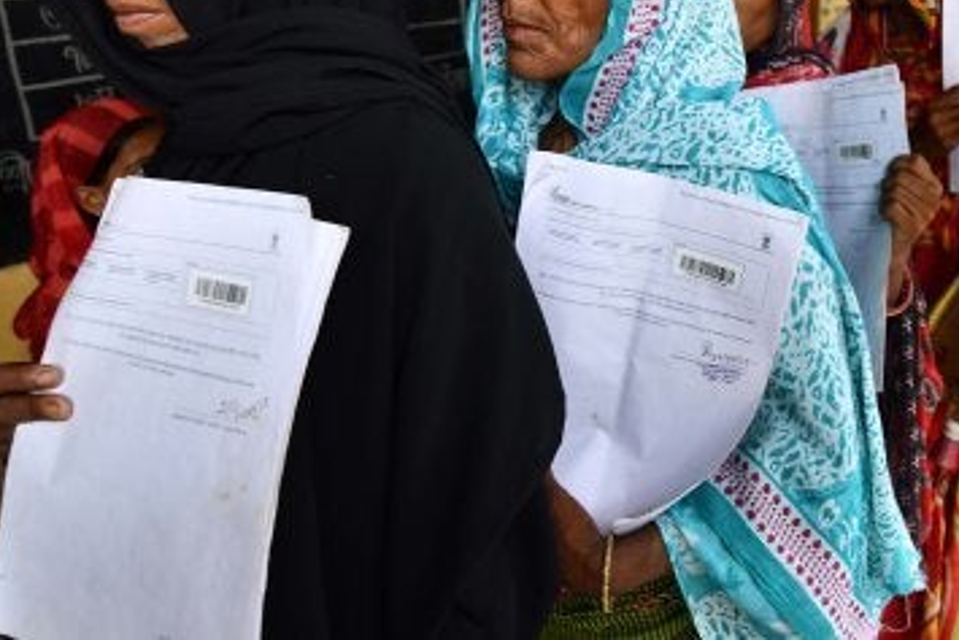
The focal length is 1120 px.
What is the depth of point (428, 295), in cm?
71.0
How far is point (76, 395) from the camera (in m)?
0.713
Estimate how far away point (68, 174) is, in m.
0.929
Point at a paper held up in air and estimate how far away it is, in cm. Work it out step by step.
Pixel: (652, 325)
Endpoints: (649, 174), (657, 514)
Apparent span = √((657 - 649)² + (514 - 174)²) = 340 px
True span ≈ 25.5 cm
Distance = focal length · true span / apparent span = 1120 · 25.5 / 340 = 84.0 cm
